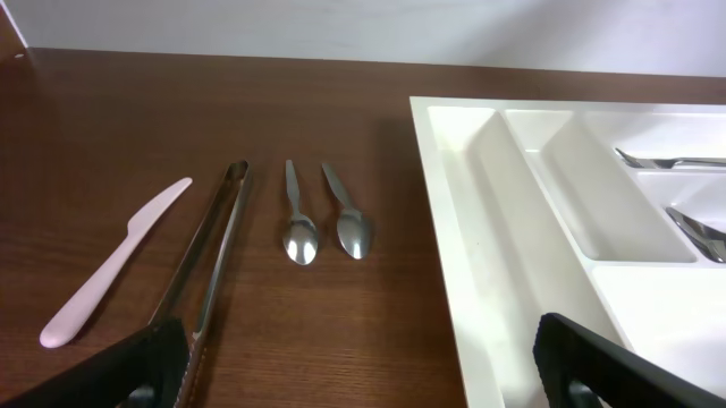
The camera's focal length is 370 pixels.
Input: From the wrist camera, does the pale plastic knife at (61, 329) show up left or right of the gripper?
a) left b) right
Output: a) left
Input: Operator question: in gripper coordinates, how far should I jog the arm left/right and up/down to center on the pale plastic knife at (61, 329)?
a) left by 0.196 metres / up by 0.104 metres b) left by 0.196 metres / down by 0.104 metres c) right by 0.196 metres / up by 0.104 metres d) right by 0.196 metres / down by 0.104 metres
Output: b) left by 0.196 metres / down by 0.104 metres
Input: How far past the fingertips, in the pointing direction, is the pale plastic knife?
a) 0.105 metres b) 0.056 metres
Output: a) 0.105 metres
